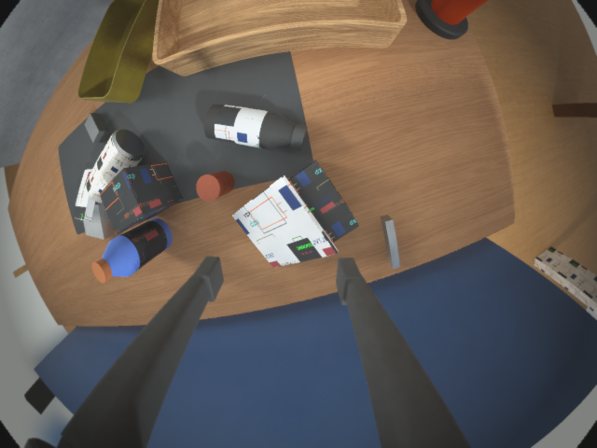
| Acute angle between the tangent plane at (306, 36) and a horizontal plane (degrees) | 90° |
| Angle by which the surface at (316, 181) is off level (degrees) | 0° |
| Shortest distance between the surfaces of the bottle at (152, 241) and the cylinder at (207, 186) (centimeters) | 11.5 cm |
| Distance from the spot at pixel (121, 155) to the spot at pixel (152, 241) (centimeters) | 13.6 cm |
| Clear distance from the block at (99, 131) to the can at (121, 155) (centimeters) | 5.2 cm |
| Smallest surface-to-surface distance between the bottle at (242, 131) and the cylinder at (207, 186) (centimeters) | 4.1 cm |
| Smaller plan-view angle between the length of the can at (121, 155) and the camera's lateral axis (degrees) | 35° |
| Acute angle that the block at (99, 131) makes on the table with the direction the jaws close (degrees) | 51° |
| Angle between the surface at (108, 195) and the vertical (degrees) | 90° |
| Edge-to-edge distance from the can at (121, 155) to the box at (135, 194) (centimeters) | 1.5 cm |
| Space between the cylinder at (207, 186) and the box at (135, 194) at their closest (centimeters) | 5.9 cm |
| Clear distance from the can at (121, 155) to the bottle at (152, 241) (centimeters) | 7.5 cm |
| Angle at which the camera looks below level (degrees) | 72° |
